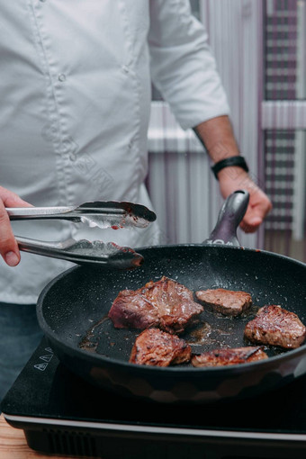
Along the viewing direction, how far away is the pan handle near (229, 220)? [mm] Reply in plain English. It's 974mm away.
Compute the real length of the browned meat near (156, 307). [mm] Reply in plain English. About 102mm, I think.
